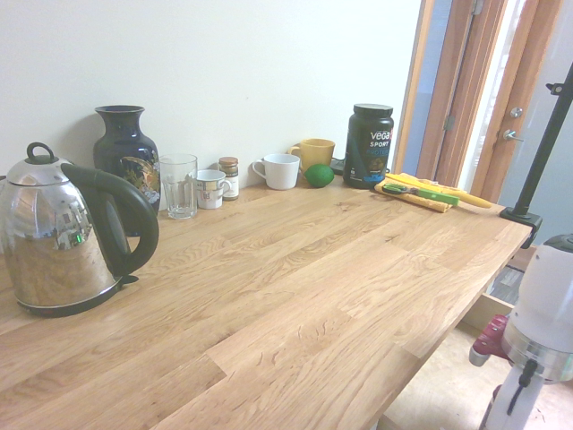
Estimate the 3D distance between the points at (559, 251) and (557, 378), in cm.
16.3
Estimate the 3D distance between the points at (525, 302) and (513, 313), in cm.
3.7
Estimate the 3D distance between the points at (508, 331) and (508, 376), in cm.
5.7
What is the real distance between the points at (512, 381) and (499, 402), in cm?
3.2
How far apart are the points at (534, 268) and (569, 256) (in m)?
0.043
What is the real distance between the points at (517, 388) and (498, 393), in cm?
2.7
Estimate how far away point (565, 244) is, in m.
0.402
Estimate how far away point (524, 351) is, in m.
0.441
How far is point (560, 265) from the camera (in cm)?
39.4
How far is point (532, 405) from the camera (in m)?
0.410
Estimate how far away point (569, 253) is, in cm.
38.8
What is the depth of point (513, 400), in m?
0.405
